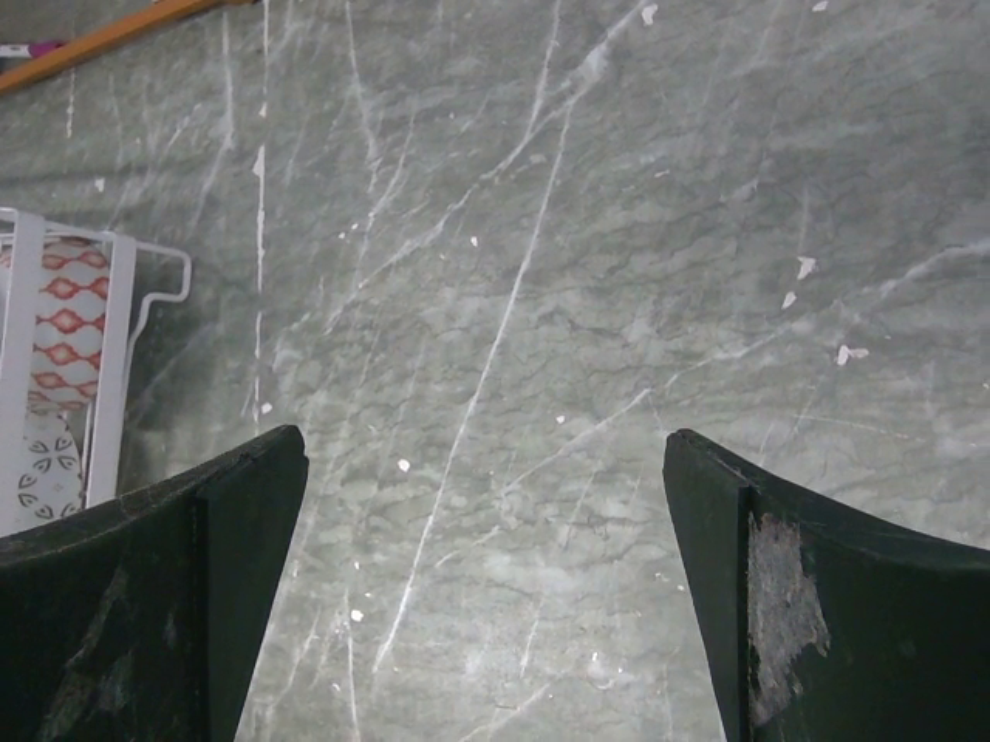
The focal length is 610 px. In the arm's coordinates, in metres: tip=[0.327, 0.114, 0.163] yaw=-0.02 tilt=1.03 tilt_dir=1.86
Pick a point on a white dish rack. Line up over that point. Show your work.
White dish rack: pixel (28, 228)
Where the gripper would land: (646, 424)
Gap right in the image ≈ -0.321 m
Gap up in the image ≈ 0.107 m
Image right, in the arm's axes = (cos(yaw), sin(yaw)) = (cos(-0.02), sin(-0.02)) = (1.000, -0.020)
Image up, in the arm's axes = (-sin(yaw), cos(yaw)) = (0.020, 1.000)
Move = gap right · image right + gap up · image up = -0.321 · (1.000, -0.020) + 0.107 · (0.020, 1.000) = (-0.319, 0.113) m
New position = tip + move = (0.327, 0.114) + (-0.319, 0.113) = (0.008, 0.227) m
Distance to move = √((-0.319)² + 0.113²) = 0.338 m
Lined up before the move (within 0.02 m)? 0.338 ≥ 0.02, so no
